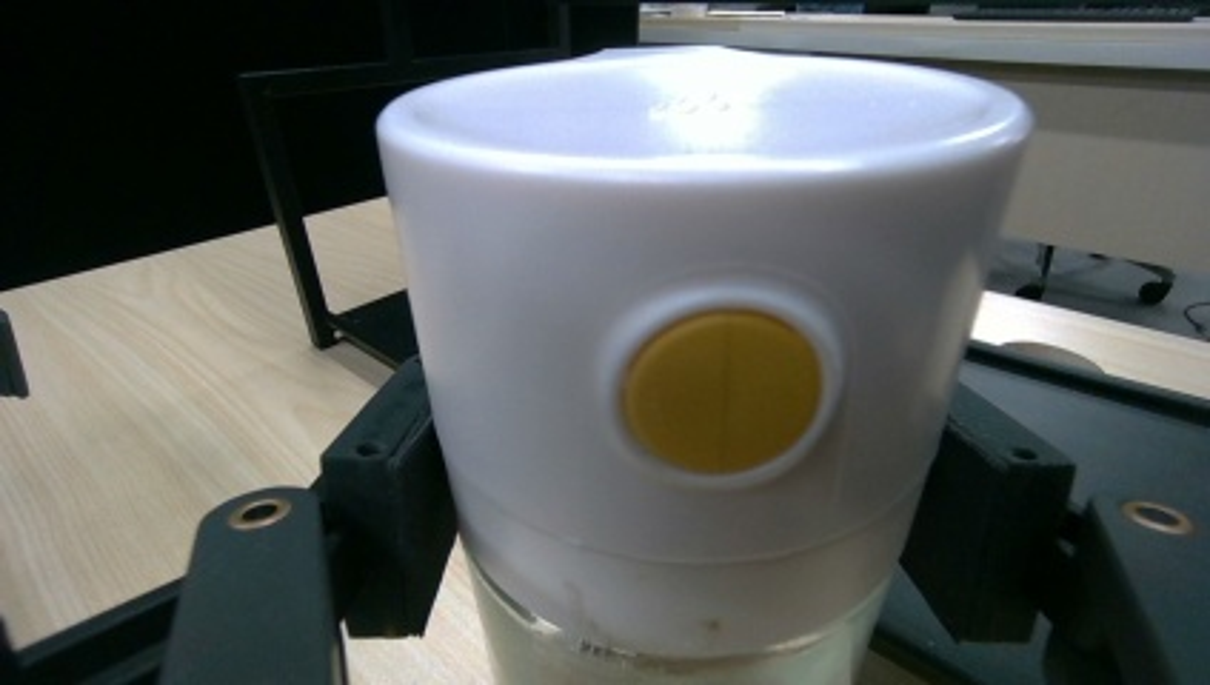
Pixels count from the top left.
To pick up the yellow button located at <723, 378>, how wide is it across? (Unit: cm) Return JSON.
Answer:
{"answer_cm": 1.7}
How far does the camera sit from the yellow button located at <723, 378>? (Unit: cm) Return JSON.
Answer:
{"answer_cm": 5.0}
